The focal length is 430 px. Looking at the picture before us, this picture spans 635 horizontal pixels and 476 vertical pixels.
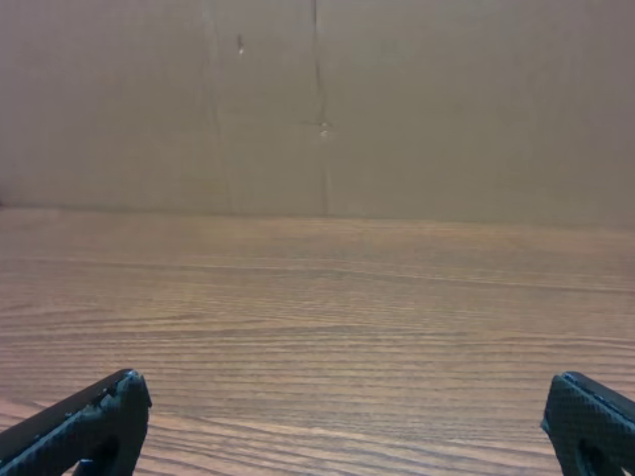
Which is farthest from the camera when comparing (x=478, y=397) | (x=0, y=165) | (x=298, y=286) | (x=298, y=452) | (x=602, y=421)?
(x=0, y=165)

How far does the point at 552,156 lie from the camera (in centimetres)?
54.8

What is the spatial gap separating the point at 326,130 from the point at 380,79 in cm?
9.9

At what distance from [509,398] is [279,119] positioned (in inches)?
17.56

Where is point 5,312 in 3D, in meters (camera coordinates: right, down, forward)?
(-0.323, 0.078, 0.466)

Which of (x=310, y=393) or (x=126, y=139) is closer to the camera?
(x=310, y=393)

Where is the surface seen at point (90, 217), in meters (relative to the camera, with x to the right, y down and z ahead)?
(-0.355, -0.032, 0.696)

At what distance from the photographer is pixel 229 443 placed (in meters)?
0.305

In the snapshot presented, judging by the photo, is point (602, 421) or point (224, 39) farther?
point (224, 39)

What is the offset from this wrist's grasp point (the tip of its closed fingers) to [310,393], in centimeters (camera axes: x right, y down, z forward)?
(-1.2, 8.8, 24.6)

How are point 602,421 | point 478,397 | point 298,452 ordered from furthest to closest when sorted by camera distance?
point 478,397 > point 298,452 > point 602,421

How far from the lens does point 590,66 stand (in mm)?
492

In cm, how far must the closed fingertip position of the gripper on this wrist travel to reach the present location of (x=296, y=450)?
23.0

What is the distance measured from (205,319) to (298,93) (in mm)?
320

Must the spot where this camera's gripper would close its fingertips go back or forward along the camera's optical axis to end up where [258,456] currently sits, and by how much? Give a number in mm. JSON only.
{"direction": "forward", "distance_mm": 199}

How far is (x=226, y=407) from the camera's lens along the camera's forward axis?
0.333 meters

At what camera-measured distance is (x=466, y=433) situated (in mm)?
297

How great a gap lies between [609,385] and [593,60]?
38.3cm

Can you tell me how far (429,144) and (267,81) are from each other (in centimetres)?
23.3

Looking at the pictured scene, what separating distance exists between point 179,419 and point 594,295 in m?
0.418

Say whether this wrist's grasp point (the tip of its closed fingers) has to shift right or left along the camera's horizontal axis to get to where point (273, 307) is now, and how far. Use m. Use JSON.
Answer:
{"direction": "left", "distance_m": 0.051}

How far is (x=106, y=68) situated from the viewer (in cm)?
61.0

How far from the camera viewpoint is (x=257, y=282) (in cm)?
49.6

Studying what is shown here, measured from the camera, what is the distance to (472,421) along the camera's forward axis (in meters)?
0.305

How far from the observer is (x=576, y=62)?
494 mm

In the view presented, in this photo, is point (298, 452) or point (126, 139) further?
point (126, 139)

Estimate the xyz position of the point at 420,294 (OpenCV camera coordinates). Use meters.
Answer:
(0.111, 0.060, 0.455)
